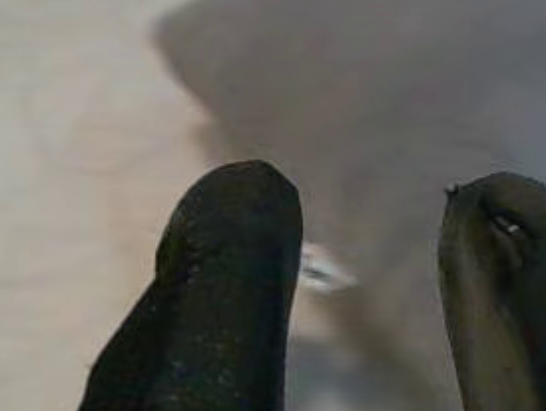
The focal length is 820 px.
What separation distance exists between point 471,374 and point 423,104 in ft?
0.58

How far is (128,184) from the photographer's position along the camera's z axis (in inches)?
18.05

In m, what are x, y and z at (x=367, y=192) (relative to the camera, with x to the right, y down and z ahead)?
(0.031, -0.004, 0.261)

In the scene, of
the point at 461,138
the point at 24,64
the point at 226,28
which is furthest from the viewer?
the point at 24,64

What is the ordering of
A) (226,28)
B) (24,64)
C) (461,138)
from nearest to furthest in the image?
(461,138)
(226,28)
(24,64)

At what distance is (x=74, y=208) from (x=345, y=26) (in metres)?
0.22

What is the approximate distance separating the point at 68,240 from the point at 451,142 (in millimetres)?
252

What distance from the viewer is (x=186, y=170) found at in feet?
1.50

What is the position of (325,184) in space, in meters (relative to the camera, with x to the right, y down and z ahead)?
(0.018, -0.007, 0.279)

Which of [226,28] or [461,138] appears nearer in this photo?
[461,138]

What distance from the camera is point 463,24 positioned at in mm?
257

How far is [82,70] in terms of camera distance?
553 mm

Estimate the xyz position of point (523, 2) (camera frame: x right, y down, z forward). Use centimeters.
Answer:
(8.0, -6.4, 25.3)

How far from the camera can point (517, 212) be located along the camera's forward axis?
82 millimetres

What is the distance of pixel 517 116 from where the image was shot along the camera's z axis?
23.8cm

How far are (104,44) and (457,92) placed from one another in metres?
0.38

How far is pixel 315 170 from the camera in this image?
28.5cm

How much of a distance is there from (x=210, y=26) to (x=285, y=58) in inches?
2.78

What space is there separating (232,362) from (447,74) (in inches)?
7.93

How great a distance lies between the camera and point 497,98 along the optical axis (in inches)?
9.51

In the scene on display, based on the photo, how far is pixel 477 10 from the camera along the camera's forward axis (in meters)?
0.26

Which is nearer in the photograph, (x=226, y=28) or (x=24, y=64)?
(x=226, y=28)
